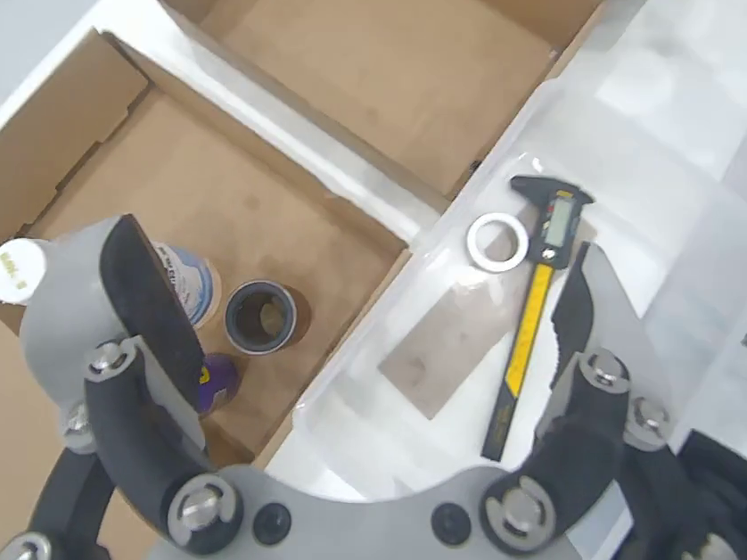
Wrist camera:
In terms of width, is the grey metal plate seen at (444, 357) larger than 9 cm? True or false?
false
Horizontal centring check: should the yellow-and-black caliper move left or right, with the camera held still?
left
